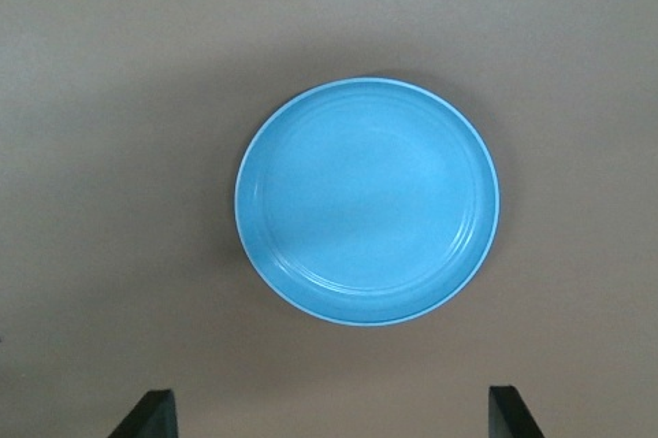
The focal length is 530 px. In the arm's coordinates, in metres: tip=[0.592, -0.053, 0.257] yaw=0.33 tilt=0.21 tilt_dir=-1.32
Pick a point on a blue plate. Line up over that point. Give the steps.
Blue plate: pixel (368, 196)
Spot straight below the gripper: (357, 171)
Gap right in the image ≈ 0.009 m
Gap up in the image ≈ -0.020 m
Image right, in the arm's axes = (cos(yaw), sin(yaw)) = (cos(0.33), sin(0.33)) = (0.946, 0.324)
Image up, in the arm's axes = (-sin(yaw), cos(yaw)) = (-0.324, 0.946)
Move = gap right × image right + gap up × image up = 0.009 × (0.946, 0.324) + (-0.020) × (-0.324, 0.946) = (0.015, -0.016) m
Target = tip + move = (0.592, -0.053) + (0.015, -0.016) = (0.607, -0.069) m
Distance to move = √(0.015² + (-0.016)²) = 0.022 m
Already lined up (within 0.02 m)? 0.022 ≥ 0.02, so no
